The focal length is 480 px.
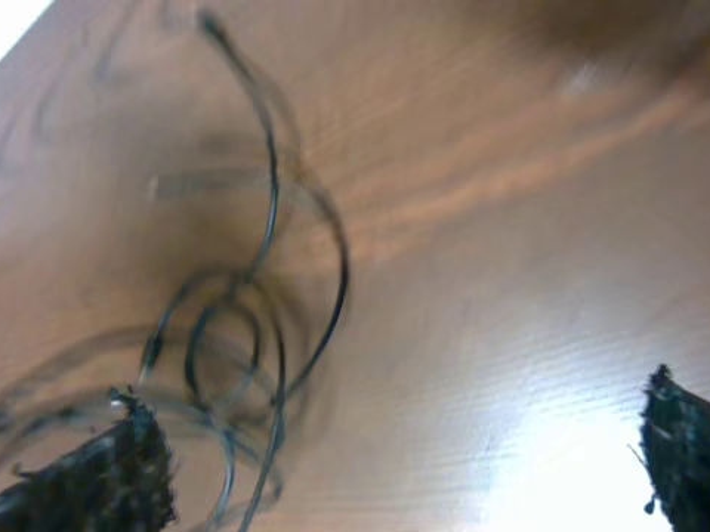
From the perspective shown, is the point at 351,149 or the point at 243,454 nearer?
the point at 351,149

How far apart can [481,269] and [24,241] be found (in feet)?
1.600

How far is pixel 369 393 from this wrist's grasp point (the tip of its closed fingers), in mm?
232

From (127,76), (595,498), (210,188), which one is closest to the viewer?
(595,498)

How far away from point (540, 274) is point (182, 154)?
0.957 ft

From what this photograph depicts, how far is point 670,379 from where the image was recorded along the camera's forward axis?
22.5 centimetres

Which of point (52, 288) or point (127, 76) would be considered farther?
point (52, 288)

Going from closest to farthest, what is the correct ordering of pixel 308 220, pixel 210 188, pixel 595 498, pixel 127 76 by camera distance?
1. pixel 595 498
2. pixel 308 220
3. pixel 210 188
4. pixel 127 76

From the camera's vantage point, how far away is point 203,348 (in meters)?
0.399

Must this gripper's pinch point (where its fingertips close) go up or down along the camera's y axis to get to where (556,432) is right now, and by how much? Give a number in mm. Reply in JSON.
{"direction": "down", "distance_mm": 59}

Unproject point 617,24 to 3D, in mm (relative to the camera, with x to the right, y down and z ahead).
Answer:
(132, -122, 230)

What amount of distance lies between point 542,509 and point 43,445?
1.696 ft

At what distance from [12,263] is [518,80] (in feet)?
1.793

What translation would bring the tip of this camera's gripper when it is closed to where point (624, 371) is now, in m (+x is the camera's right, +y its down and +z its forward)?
(0.134, 0.021, 0.145)

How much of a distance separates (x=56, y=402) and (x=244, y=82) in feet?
1.282

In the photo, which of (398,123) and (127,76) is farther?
(127,76)

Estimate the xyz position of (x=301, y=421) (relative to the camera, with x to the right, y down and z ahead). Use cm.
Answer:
(-3.8, 11.3, 35.3)

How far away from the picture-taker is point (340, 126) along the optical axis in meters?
0.317

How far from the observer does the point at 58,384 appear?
0.512 m

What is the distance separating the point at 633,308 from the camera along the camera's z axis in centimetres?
23.5

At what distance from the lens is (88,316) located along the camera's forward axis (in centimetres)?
47.7

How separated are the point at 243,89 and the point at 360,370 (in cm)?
22.0

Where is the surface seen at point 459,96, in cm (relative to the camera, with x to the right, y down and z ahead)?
(6.1, -9.9, 27.4)

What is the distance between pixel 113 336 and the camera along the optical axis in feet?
1.505

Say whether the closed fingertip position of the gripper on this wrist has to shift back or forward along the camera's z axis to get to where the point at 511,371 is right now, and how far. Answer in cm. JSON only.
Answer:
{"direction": "forward", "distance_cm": 17.6}

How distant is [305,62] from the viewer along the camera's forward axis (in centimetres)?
32.8

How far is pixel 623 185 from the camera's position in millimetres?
234
